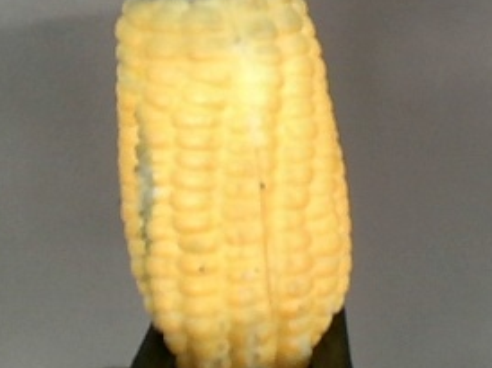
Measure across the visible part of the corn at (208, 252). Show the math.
Actual span ≈ 4.0 cm
Opposite edges: (132, 260), (348, 238)
Span in pixels = √((348 - 132)² + (260 - 238)²) = 217 px
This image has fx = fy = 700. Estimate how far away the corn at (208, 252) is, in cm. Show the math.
Distance from the camera = focal length · actual span / span in pixels = 700 · 4.0 / 217 = 12.9 cm
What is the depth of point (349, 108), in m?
0.226
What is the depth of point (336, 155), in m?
0.132
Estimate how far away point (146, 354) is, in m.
0.133
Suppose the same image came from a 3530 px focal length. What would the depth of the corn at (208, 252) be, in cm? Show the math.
Distance from the camera = focal length · actual span / span in pixels = 3530 · 4.0 / 217 = 65.1 cm
